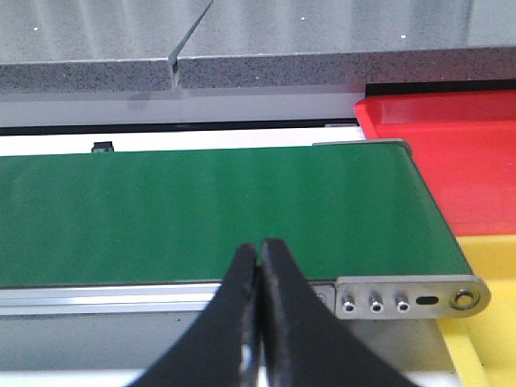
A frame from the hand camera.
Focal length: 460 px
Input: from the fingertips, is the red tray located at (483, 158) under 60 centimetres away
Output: Yes
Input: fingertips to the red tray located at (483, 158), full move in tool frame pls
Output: 23.0 centimetres to the right / 10.4 centimetres down / 35.1 centimetres forward
